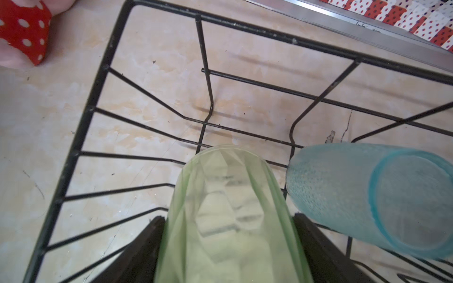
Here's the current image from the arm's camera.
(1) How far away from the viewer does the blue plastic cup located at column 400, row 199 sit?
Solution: 8.4 centimetres
